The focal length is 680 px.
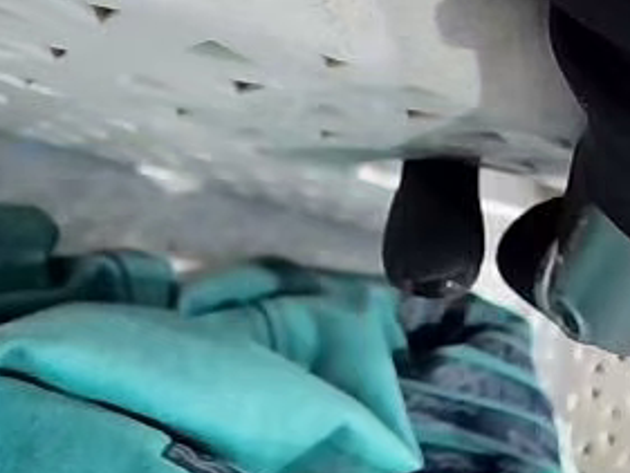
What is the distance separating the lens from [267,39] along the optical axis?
6.8 centimetres

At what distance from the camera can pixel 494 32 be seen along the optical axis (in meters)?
0.07

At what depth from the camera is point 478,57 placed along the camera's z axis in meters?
0.07

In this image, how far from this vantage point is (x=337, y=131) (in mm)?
114

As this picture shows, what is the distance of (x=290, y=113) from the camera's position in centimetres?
10.6

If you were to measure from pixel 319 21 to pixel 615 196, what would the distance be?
0.04m

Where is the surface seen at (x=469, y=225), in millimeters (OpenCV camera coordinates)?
(31, -2, 131)

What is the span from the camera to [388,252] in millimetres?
136

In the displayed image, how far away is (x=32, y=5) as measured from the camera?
76 mm

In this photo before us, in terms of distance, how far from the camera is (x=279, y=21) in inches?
2.58

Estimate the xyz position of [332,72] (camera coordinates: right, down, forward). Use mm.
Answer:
(2, -18, 73)

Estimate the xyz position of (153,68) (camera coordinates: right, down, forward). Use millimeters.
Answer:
(-22, -23, 93)

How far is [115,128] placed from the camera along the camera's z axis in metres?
0.15
